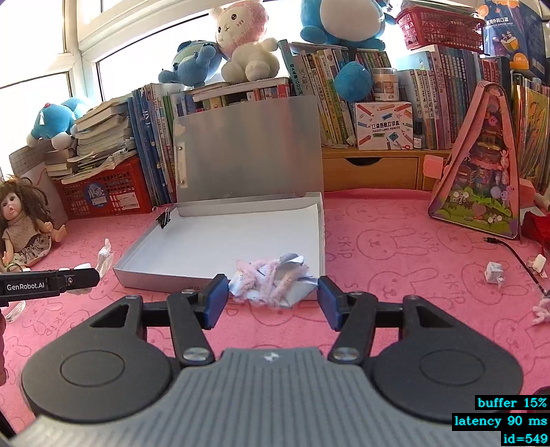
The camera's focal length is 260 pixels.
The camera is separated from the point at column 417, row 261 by 30.6 cm.
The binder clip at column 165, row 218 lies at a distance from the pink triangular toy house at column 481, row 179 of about 56.7 cm.
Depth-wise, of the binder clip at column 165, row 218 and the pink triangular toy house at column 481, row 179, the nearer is the pink triangular toy house.
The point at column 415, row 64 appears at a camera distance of 40.8 cm.
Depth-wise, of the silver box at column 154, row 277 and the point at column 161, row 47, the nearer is the silver box at column 154, row 277.
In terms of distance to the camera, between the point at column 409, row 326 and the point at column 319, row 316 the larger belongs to the point at column 319, row 316.
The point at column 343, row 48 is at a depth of 43.3 cm.
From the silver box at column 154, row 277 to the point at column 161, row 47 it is 70.9 cm.
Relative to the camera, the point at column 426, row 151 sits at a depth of 43.6 cm.
